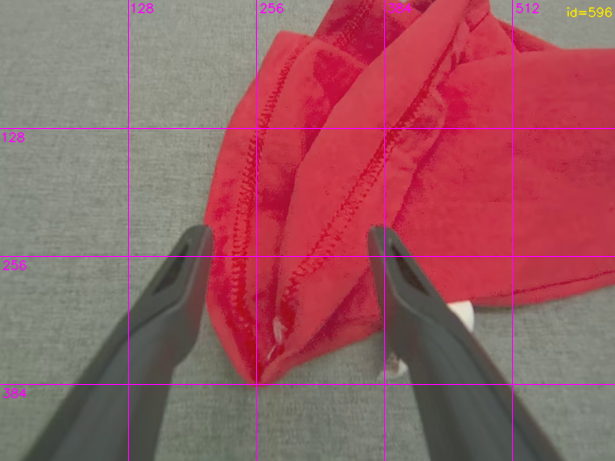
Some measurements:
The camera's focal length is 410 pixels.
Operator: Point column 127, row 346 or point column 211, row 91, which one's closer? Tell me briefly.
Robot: point column 127, row 346
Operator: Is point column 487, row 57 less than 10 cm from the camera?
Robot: No
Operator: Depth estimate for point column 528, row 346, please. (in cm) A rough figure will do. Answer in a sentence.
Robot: The camera is 15 cm from point column 528, row 346.
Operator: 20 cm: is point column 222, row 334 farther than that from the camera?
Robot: No
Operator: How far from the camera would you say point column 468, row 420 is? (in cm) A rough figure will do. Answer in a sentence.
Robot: That's 6 cm.
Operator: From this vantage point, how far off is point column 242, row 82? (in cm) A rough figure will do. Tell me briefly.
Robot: About 19 cm from the camera.
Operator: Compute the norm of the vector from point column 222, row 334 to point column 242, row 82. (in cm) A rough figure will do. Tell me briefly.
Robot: Close to 12 cm.
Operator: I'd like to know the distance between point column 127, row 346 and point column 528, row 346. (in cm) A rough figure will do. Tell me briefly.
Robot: About 13 cm.
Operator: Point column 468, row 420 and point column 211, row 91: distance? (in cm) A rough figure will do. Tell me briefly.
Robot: Estimated: 17 cm.
